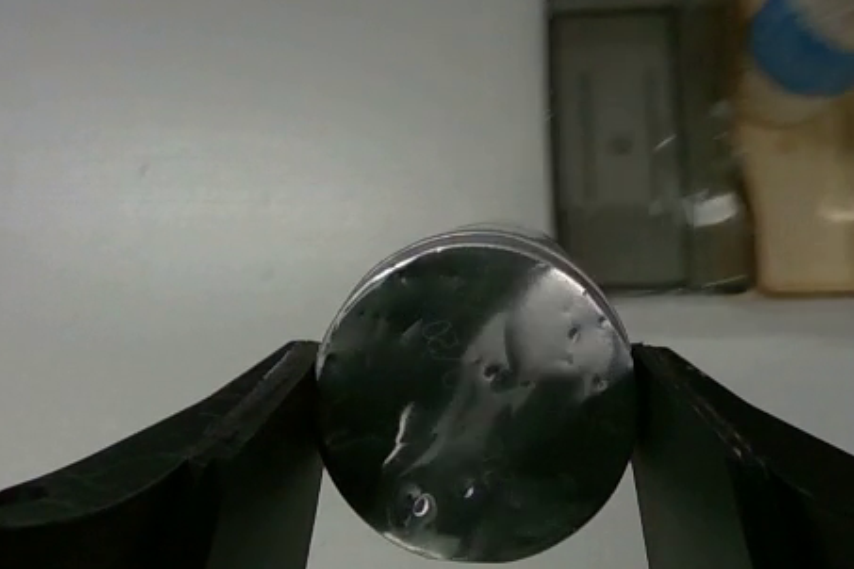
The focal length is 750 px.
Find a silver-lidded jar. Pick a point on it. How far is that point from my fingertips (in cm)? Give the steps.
Where the fingertips would meet: pixel (476, 361), depth ≈ 14.9 cm
Silver-lidded jar: pixel (476, 364), depth ≈ 12.3 cm
Ahead = object depth - fingertip depth = 12.3 - 14.9 = -2.6 cm
Right of the fingertips ≈ 0.0 cm
Down from the fingertips ≈ -0.3 cm
Distance = sqrt(ahead^2 + right^2 + down^2) = sqrt((-2.6)^2 + 0.0^2 + (-0.3)^2) = 2.6 cm
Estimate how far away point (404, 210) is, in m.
0.360
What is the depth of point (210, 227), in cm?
36.2
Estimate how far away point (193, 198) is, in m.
0.364
